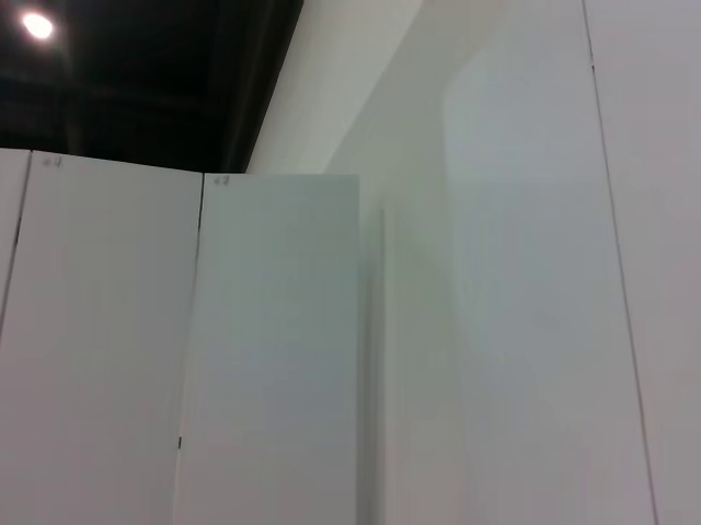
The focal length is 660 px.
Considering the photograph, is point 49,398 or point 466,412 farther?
point 49,398

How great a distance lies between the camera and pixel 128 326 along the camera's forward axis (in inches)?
49.26

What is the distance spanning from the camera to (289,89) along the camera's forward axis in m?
2.218

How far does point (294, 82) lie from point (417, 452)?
1.484 meters

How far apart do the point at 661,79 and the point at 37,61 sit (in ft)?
11.210

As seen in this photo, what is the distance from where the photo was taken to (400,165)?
1.216 metres

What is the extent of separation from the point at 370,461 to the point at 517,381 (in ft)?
1.613

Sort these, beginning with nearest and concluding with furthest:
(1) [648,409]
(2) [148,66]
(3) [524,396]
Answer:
(1) [648,409], (3) [524,396], (2) [148,66]

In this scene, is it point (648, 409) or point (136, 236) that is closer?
point (648, 409)

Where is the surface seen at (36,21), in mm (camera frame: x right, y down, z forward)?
(-1408, -1071, 2934)

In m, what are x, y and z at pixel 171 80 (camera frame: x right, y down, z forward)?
(-0.959, -0.951, 3.437)

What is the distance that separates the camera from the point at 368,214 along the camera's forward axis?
4.444 feet

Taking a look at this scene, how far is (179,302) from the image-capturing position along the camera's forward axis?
1278mm

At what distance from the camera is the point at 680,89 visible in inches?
23.62

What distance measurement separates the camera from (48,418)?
3.861 ft

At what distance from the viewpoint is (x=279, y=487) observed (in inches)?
45.86

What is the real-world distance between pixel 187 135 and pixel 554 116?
329.1 centimetres

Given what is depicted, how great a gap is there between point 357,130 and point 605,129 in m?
0.854

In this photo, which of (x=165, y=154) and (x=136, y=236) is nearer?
(x=136, y=236)

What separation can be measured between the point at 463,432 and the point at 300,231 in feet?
1.966

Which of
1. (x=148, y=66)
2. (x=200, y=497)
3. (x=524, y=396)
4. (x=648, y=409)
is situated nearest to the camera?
(x=648, y=409)

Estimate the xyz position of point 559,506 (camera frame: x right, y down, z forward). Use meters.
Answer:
(0.211, 0.255, 0.702)

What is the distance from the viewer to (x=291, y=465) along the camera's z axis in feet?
3.871
